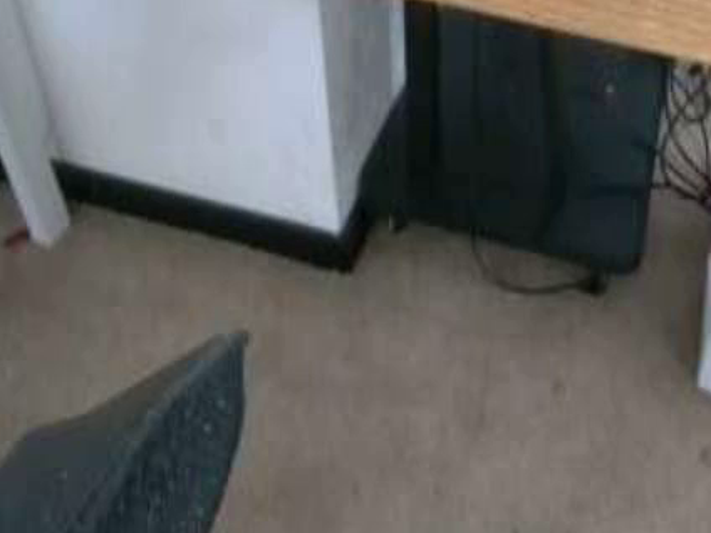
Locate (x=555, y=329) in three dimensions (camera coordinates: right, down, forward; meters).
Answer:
(0.293, 0.071, 1.162)

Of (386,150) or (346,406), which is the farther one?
(386,150)

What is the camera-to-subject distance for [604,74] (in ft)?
4.14

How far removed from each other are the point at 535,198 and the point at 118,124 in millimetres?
635

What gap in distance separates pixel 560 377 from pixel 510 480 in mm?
154

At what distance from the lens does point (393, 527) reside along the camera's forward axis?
3.259 ft

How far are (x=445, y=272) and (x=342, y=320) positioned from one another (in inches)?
6.66

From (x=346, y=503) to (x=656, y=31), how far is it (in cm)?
89.1

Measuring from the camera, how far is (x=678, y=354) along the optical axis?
111.2 cm

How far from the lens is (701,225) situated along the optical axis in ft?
4.15

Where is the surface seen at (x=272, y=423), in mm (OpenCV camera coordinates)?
(-105, 158, 1106)

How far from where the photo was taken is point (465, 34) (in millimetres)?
1275

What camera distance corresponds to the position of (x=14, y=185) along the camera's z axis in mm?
1315

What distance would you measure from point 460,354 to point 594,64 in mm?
419

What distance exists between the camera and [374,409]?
1104 millimetres

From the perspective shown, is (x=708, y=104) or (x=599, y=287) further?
(x=708, y=104)

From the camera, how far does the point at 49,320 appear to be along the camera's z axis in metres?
1.24

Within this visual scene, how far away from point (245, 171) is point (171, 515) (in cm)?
118.5

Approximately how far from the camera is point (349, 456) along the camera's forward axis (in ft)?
3.48

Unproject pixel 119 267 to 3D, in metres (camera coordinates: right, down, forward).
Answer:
(-0.344, 0.005, 1.306)

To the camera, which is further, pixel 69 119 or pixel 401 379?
pixel 69 119
